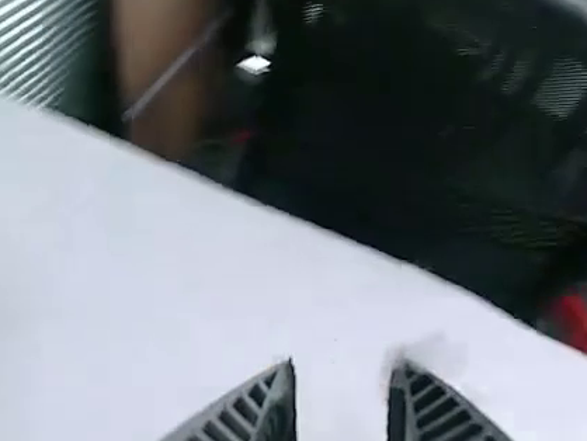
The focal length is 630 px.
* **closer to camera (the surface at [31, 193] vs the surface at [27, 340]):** The surface at [27, 340].
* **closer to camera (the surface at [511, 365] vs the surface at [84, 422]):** The surface at [84, 422].
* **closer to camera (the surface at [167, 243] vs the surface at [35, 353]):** The surface at [35, 353].
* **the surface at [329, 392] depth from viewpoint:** 348 mm.
